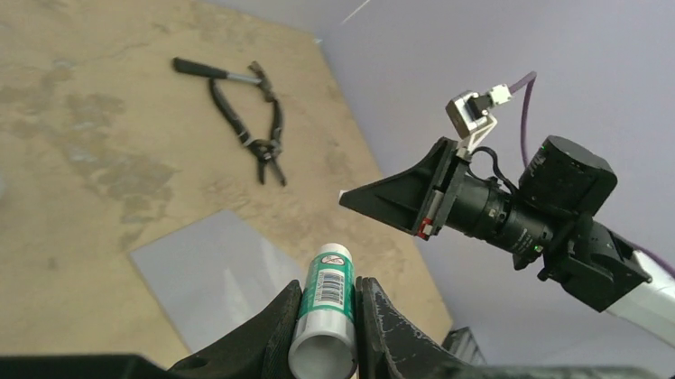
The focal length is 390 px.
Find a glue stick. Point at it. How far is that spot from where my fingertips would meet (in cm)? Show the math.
Where the fingertips would meet: pixel (335, 283), depth ~ 14.8 cm
Glue stick: pixel (322, 351), depth ~ 10.6 cm
Ahead = object depth - fingertip depth = 10.6 - 14.8 = -4.2 cm
Right of the fingertips ~ -0.1 cm
Down from the fingertips ~ 1.2 cm
Distance = sqrt(ahead**2 + right**2 + down**2) = sqrt((-4.2)**2 + (-0.1)**2 + 1.2**2) = 4.4 cm
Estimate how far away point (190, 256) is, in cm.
40.6
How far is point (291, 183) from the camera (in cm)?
58.9
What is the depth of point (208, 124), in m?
0.503
